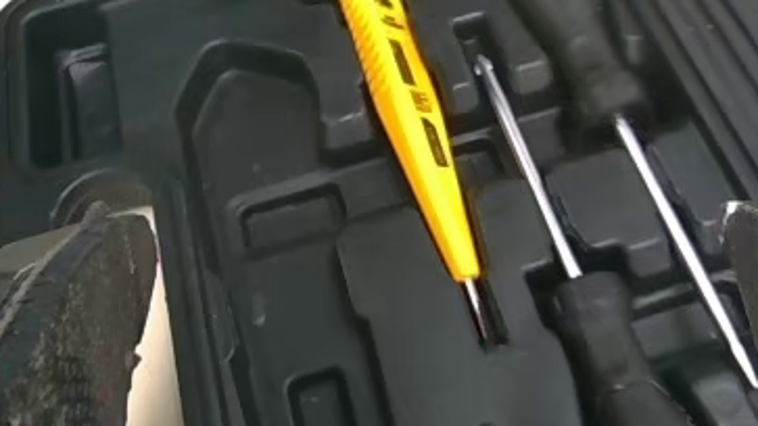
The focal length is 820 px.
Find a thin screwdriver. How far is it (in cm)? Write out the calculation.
Pixel: (401, 92)
Edges: (395, 150), (446, 132)
Apparent span = √((446 − 395)² + (150 − 132)²) = 54 px
Physical span ≈ 1.5 cm
Distance from the camera = focal length × physical span / apparent span = 820 × 1.5 / 54 = 22.8 cm
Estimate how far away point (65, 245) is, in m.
0.081
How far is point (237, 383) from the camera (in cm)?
19.0
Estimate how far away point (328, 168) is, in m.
0.226
